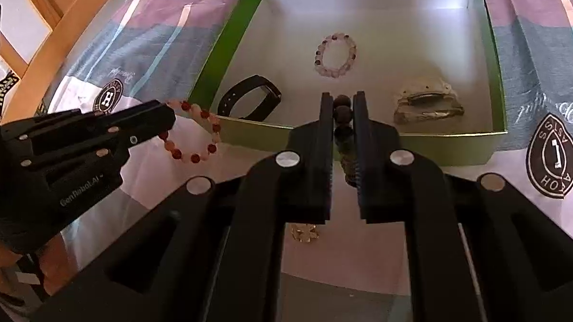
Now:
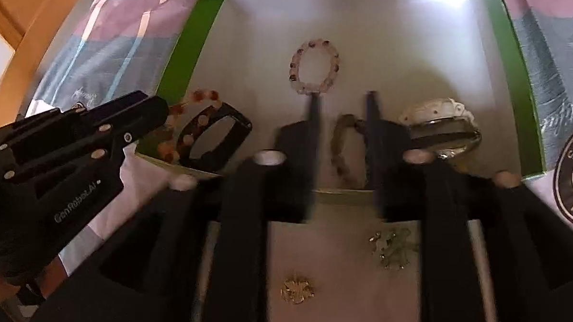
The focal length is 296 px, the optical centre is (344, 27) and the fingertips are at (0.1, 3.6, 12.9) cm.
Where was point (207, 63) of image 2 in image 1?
[247, 47]
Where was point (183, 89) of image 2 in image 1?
[224, 68]
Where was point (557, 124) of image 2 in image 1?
[532, 110]
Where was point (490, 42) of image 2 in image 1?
[478, 42]
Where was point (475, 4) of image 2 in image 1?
[470, 11]
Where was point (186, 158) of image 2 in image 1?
[226, 117]
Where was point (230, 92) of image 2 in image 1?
[265, 69]
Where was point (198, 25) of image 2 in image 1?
[239, 17]
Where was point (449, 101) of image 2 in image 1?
[439, 81]
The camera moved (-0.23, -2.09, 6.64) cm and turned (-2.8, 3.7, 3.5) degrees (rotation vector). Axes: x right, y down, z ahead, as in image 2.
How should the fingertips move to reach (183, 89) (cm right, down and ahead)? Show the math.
Match in image 1: (224, 68)
Lens distortion: too large to triangulate
Depth ≈ 23.8 cm
Right of the camera ≈ -14.8 cm
Down from the camera ≈ 5.7 cm
Offset = (right, down, depth) − fingertips = (-14.8, 5.7, 23.8) − (0.1, 3.6, 12.9) = (-14.9, 2.1, 10.9) cm
If I closed now, would that point be between the fingertips? no
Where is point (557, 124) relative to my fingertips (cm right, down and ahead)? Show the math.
Match in image 1: (532, 110)
Lens distortion: too large to triangulate
Depth ≈ 18.2 cm
Right of the camera ≈ 17.0 cm
Down from the camera ≈ 7.8 cm
Offset = (right, down, depth) − fingertips = (17.0, 7.8, 18.2) − (0.1, 3.6, 12.9) = (16.9, 4.2, 5.3) cm
If I closed now, would that point be between the fingertips? no
